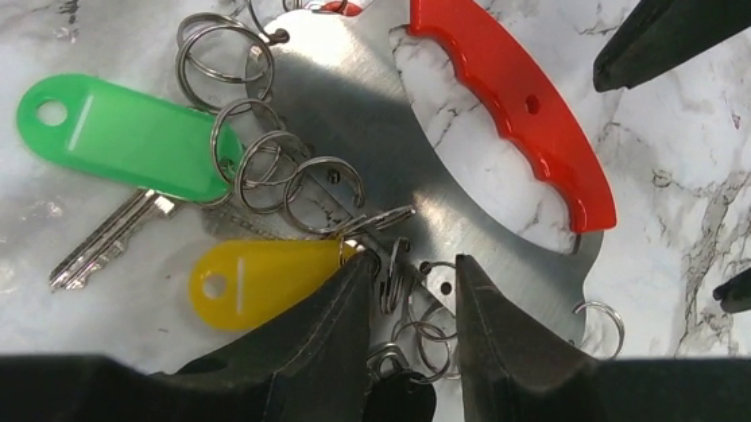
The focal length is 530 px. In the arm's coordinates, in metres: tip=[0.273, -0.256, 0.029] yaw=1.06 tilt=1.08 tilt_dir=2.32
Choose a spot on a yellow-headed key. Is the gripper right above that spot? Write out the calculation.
Yellow-headed key: pixel (244, 282)
Where the gripper would land: (393, 266)
Gap right in the image ≈ -0.045 m
Gap up in the image ≈ -0.004 m
Image right, in the arm's axes = (cos(yaw), sin(yaw)) = (cos(1.06), sin(1.06)) = (0.489, 0.872)
Image up, in the arm's axes = (-sin(yaw), cos(yaw)) = (-0.872, 0.489)
Move = gap right × image right + gap up × image up = -0.045 × (0.489, 0.872) + (-0.004) × (-0.872, 0.489) = (-0.019, -0.041) m
Goal = tip + move = (0.273, -0.256) + (-0.019, -0.041) = (0.254, -0.297) m
Distance to move = √((-0.019)² + (-0.041)²) = 0.045 m
Lined up (within 0.02 m)? 0.045 ≥ 0.02, so no
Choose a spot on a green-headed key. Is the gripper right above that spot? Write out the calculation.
Green-headed key: pixel (112, 132)
Where the gripper would land: (393, 266)
Gap right in the image ≈ -0.075 m
Gap up in the image ≈ 0.031 m
Image right, in the arm's axes = (cos(yaw), sin(yaw)) = (cos(1.06), sin(1.06)) = (0.489, 0.872)
Image up, in the arm's axes = (-sin(yaw), cos(yaw)) = (-0.872, 0.489)
Move = gap right × image right + gap up × image up = -0.075 × (0.489, 0.872) + 0.031 × (-0.872, 0.489) = (-0.064, -0.050) m
Goal = tip + move = (0.273, -0.256) + (-0.064, -0.050) = (0.209, -0.306) m
Distance to move = √((-0.064)² + (-0.050)²) = 0.081 m
Lined up (within 0.02 m)? 0.081 ≥ 0.02, so no
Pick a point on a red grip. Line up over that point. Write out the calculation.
Red grip: pixel (531, 113)
Where the gripper would land: (393, 266)
Gap right in the image ≈ 0.053 m
Gap up in the image ≈ 0.054 m
Image right, in the arm's axes = (cos(yaw), sin(yaw)) = (cos(1.06), sin(1.06)) = (0.489, 0.872)
Image up, in the arm's axes = (-sin(yaw), cos(yaw)) = (-0.872, 0.489)
Move = gap right × image right + gap up × image up = 0.053 × (0.489, 0.872) + 0.054 × (-0.872, 0.489) = (-0.021, 0.073) m
Goal = tip + move = (0.273, -0.256) + (-0.021, 0.073) = (0.252, -0.183) m
Distance to move = √((-0.021)² + 0.073²) = 0.076 m
Lined up already (within 0.02 m)? 0.076 ≥ 0.02, so no
